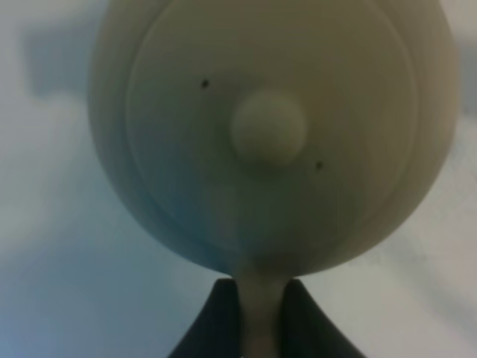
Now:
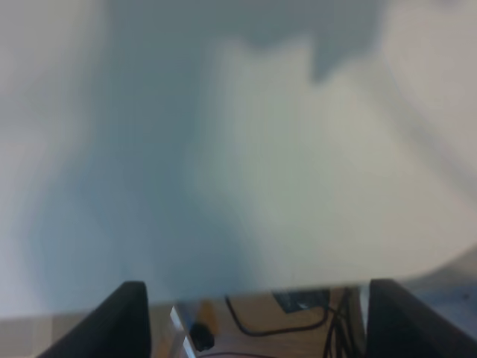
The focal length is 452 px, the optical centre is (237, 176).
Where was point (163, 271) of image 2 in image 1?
out of view
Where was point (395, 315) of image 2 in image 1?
on the gripper
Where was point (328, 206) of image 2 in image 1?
out of view
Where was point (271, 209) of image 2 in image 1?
out of view
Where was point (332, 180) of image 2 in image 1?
out of view
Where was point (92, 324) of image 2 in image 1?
on the gripper
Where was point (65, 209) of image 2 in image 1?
out of view
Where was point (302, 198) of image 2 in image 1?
out of view
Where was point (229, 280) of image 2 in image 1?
out of view
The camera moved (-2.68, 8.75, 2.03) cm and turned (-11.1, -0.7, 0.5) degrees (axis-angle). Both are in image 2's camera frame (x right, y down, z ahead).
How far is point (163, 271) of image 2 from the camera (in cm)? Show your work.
Same point in image 1: out of view, so can't triangulate
Depth by eye ≈ 26.0 cm
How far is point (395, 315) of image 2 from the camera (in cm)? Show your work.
Same point in image 1: it moves with the camera, so can't triangulate
Depth by eye ≈ 10.1 cm
